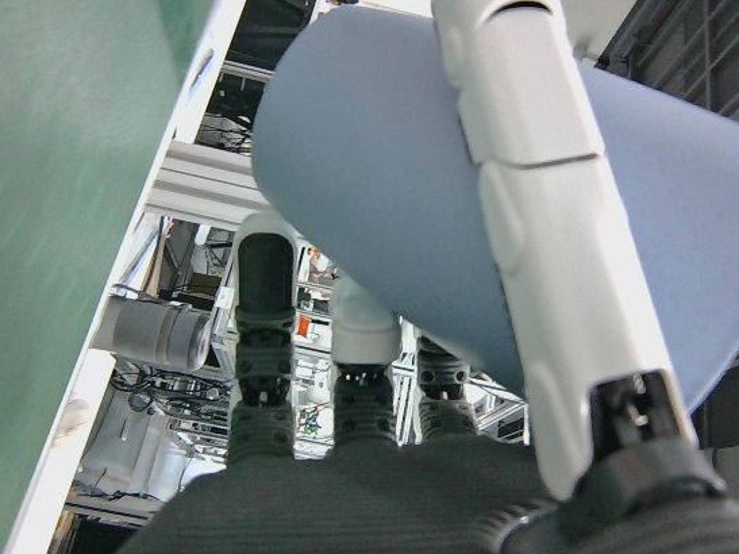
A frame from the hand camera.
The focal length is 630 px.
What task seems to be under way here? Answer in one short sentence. The robot hand seems to be grasping or holding a smooth blue-grey object.
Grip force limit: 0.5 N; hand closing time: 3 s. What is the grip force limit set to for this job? 0.5 N
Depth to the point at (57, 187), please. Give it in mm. The camera is 210 millimetres from the point at (57, 187).
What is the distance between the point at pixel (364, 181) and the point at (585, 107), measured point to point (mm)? Straight line: 56 millimetres.
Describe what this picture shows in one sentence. A robot hand with white and black fingers is around a smooth blue-grey rounded object beside a green surface, with metal frames and cluttered equipment in the background.
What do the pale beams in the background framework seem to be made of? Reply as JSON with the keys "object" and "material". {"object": "background framework beams", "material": "metal"}
